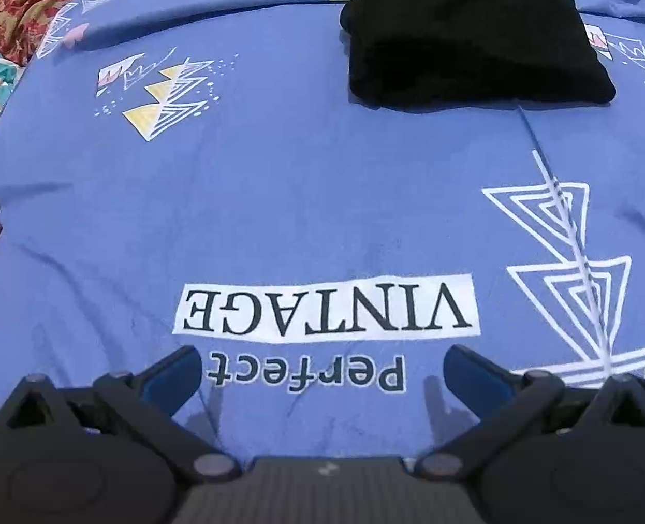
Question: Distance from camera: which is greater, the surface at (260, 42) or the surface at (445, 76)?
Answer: the surface at (260, 42)

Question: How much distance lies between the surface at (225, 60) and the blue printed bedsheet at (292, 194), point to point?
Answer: roughly 22 centimetres

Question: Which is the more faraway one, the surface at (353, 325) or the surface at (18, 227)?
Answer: the surface at (18, 227)

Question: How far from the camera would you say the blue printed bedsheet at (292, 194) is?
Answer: roughly 25 centimetres

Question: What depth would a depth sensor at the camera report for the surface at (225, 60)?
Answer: roughly 36 centimetres

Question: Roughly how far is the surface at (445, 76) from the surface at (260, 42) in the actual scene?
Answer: roughly 23 centimetres

